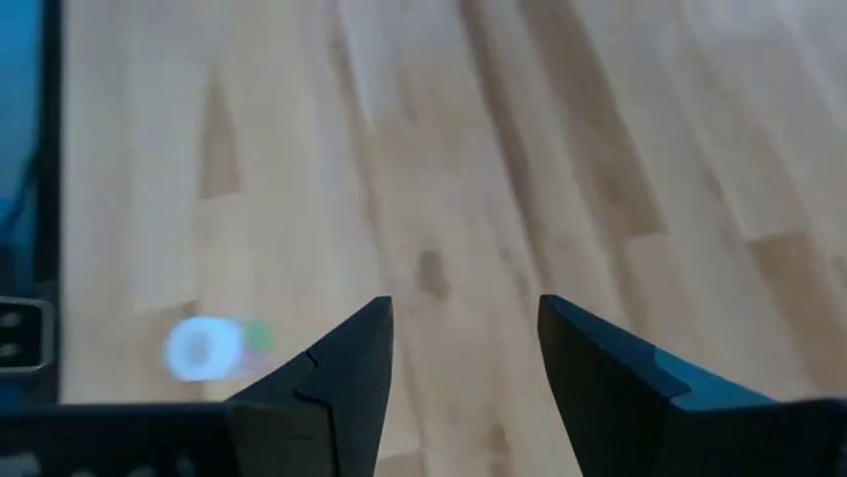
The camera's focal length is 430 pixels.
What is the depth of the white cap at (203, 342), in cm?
21.8
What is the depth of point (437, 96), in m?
0.308
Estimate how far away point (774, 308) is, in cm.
25.5
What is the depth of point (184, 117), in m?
0.318
